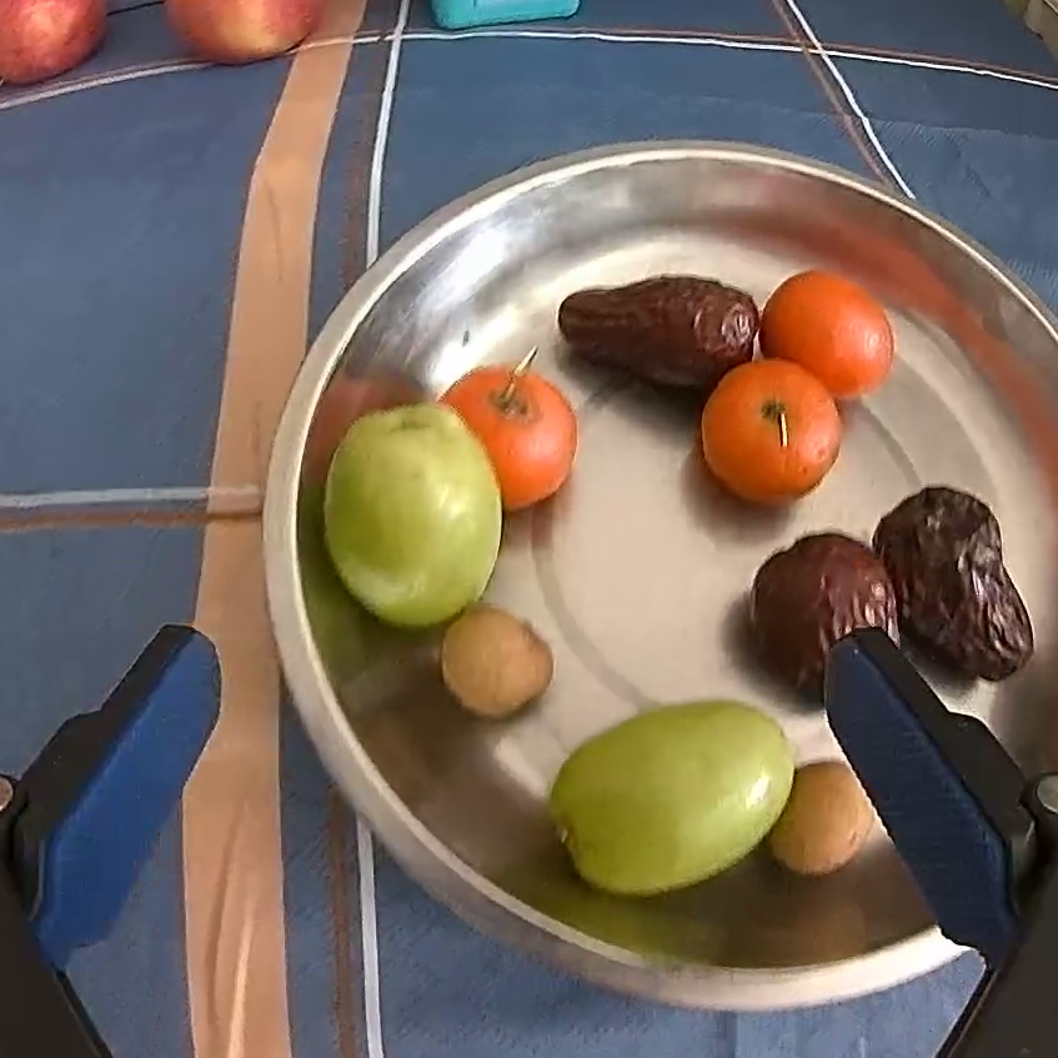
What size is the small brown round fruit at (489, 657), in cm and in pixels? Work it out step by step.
True size: about 2.5 cm
Edges: (456, 618), (529, 704)
Size in the image = sqrt((529 - 456)^2 + (704 - 618)^2) = 113 px
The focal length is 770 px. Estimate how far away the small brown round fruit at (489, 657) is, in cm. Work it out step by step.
Distance = focal length * true size / size in the image = 770 * 2.5 / 113 = 17.0 cm
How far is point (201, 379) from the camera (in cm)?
21.8
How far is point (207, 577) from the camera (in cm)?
18.7
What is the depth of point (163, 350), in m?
0.224
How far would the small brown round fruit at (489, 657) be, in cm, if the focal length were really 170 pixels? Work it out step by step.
Distance = focal length * true size / size in the image = 170 * 2.5 / 113 = 3.8 cm
